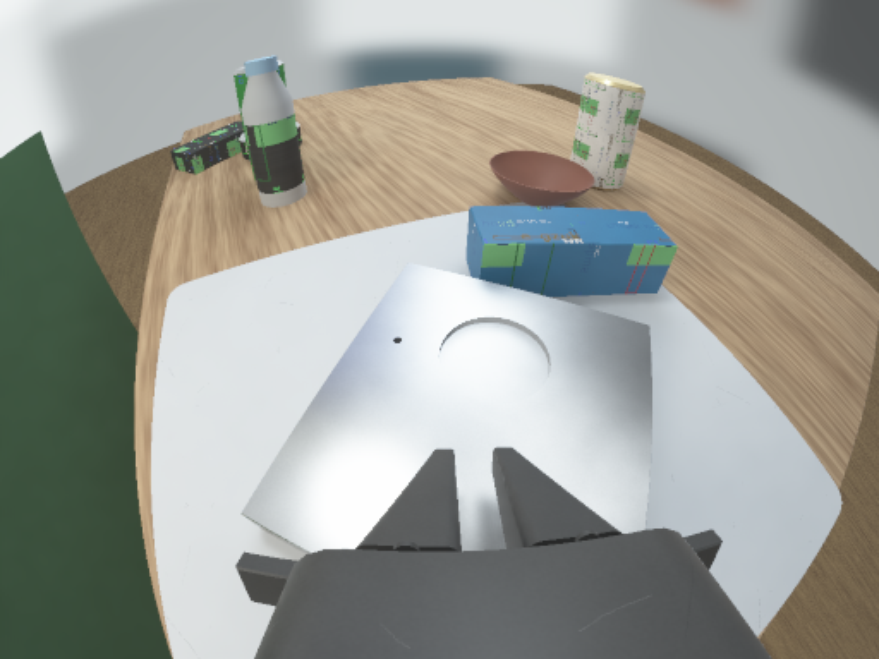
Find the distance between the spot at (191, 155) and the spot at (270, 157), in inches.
9 inches
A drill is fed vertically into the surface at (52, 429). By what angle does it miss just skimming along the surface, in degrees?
0°
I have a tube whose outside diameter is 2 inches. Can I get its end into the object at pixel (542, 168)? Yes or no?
Yes
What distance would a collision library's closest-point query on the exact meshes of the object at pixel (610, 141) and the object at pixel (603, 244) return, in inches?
5 inches
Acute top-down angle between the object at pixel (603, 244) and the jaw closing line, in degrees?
6°
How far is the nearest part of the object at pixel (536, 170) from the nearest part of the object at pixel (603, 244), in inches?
2 inches
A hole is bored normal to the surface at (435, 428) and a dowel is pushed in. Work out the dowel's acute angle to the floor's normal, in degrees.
0°
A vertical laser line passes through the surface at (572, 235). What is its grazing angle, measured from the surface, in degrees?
88°
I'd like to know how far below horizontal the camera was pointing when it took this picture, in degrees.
46°
